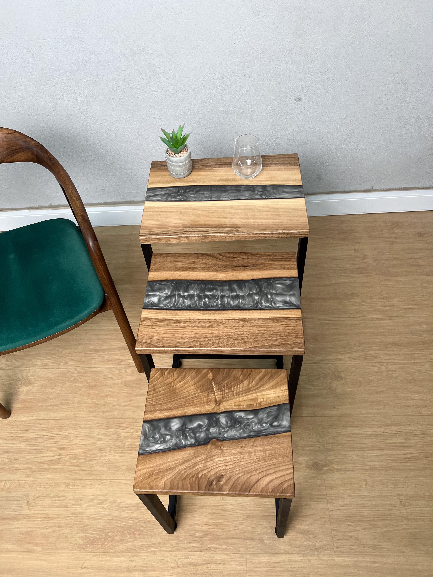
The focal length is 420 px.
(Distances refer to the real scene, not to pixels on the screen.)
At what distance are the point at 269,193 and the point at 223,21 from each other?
570mm

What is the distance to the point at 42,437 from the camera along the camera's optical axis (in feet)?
4.75

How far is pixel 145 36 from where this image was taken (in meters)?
1.38

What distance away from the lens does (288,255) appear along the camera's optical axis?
4.31 ft

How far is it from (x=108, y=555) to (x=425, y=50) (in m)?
1.92

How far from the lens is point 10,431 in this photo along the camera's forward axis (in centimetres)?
147

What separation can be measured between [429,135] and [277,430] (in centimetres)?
137

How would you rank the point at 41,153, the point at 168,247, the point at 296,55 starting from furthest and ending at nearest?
the point at 168,247 → the point at 296,55 → the point at 41,153

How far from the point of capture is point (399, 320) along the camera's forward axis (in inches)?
63.2

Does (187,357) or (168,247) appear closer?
(187,357)

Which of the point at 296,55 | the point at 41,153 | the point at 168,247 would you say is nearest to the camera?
the point at 41,153

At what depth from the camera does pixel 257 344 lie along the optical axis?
1102 mm

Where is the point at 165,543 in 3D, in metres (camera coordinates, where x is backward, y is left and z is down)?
(-1.23, 0.15, 0.75)

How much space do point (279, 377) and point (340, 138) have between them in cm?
108

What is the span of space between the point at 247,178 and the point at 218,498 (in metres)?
1.03

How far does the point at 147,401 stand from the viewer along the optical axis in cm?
110

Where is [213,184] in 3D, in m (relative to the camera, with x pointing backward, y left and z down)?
(-1.39, 0.01, -0.35)

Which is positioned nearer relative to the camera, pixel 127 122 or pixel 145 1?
pixel 145 1

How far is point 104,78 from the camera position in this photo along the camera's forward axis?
1.49 meters

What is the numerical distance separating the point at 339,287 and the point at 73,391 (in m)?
1.12

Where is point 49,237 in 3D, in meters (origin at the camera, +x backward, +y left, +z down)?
(-1.40, 0.56, -0.17)

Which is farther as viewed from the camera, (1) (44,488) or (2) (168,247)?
(2) (168,247)

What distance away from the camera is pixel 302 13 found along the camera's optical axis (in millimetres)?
1320
